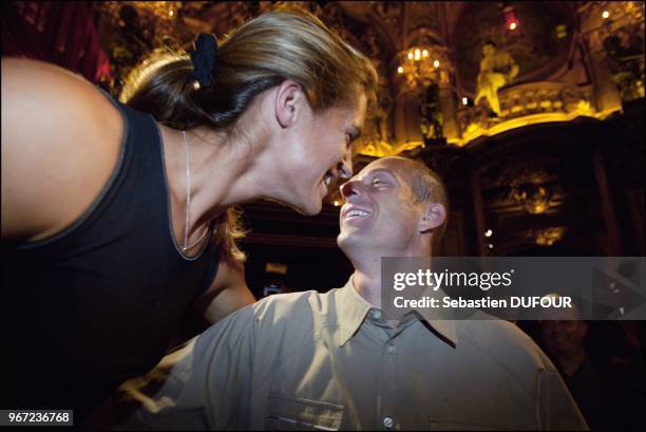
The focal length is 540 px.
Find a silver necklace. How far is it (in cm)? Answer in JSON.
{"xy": [189, 201], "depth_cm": 77.7}
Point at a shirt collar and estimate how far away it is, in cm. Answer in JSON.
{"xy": [361, 308], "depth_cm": 91.2}
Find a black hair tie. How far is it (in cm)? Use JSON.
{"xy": [204, 58], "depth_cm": 79.6}
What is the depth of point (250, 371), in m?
0.86
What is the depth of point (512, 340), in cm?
85.4
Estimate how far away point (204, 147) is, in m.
0.79
